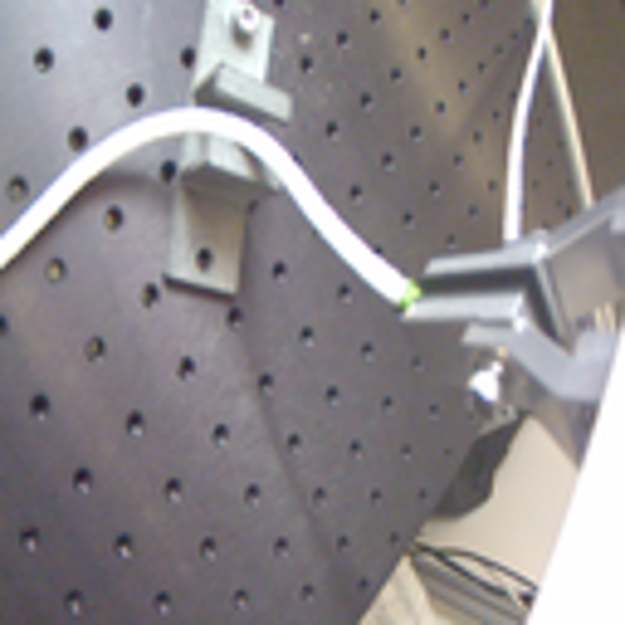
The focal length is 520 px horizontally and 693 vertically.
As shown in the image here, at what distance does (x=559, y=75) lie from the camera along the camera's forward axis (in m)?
0.37

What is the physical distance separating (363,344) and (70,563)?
150 millimetres

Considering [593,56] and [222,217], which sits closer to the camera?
[222,217]

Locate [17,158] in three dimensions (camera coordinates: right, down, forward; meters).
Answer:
(-0.100, -0.040, 0.149)

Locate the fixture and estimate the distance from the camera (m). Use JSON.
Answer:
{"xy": [207, 207], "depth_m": 0.189}

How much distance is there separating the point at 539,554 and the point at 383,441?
113.1 cm

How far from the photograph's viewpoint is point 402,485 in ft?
0.86

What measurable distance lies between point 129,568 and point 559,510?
1.26 metres

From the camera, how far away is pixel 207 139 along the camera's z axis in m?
0.17

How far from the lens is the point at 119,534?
0.17 metres

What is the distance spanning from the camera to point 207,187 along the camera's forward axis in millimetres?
186

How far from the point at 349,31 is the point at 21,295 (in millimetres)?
170

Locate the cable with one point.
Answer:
[295, 183]

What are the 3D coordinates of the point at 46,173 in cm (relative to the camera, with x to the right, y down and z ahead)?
(-9.2, -3.6, 15.5)

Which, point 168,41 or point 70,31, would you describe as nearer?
point 70,31

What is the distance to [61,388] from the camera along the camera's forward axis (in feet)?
0.53

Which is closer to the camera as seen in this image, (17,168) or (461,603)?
(17,168)

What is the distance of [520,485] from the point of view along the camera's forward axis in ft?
4.24

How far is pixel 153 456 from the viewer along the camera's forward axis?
0.18 m
